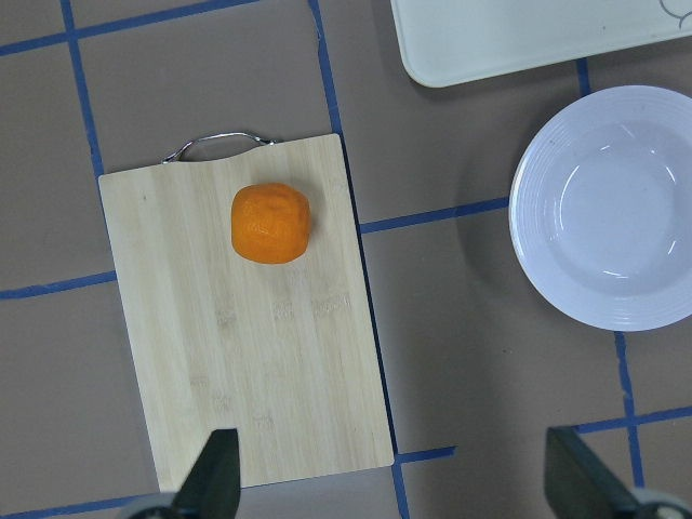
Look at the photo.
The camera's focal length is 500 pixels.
Input: Could you tell me the side and height adjustment to line the gripper up with the round plate @ x=601, y=195 in cm? Answer in a sentence.
Output: Adjust 22.9 centimeters right and 8.4 centimeters up.
Input: Please give the three-axis offset from the jaws to the orange @ x=270, y=213. Use cm. Tell me briefly.
Output: Should be 7.9 centimeters left, 6.8 centimeters up and 26.6 centimeters forward.
